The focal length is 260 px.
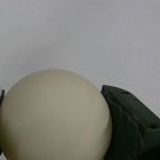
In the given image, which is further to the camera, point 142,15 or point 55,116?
point 142,15

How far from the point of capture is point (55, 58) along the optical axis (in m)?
0.28

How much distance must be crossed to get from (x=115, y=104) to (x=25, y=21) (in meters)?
0.23

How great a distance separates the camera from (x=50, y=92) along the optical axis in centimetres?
8.7

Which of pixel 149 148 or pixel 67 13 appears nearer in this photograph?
pixel 149 148

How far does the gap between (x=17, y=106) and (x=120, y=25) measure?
0.806 feet

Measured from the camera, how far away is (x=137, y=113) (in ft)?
0.28

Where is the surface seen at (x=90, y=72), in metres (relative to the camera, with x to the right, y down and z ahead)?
(0.009, -0.008, 0.281)

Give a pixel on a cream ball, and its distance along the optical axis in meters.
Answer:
[54, 127], 0.082 meters

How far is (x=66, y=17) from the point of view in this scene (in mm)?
307

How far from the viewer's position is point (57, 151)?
0.265ft

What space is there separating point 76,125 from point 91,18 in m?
0.24

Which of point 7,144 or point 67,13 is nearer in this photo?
point 7,144

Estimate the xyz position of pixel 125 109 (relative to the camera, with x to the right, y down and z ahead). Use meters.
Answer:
(0.014, 0.010, 0.089)

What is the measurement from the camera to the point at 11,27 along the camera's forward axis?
293 millimetres

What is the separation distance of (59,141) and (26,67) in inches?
7.97

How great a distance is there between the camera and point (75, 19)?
1.008ft

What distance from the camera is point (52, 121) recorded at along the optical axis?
8.2cm
